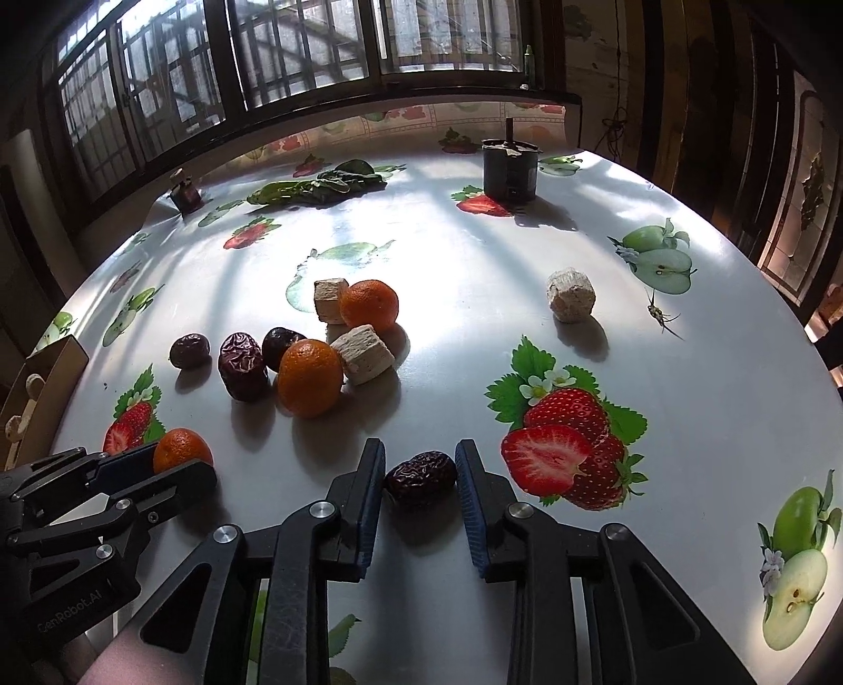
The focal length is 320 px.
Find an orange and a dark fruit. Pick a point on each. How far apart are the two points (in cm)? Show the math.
Orange: at (311, 367), depth ≈ 12.9 cm
Dark fruit: at (422, 479), depth ≈ 10.9 cm
Offset across the image ≈ 6.0 cm
Depth offset = 12.9 - 10.9 = 2.0 cm
Straight-line distance = sqrt(offset across the image^2 + depth offset^2) = sqrt(6.0^2 + 2.0^2) = 6.3 cm
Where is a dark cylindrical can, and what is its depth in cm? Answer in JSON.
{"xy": [510, 165], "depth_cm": 25.9}
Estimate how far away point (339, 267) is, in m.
0.232
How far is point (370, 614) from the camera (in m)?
0.089
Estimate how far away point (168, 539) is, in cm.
10.6
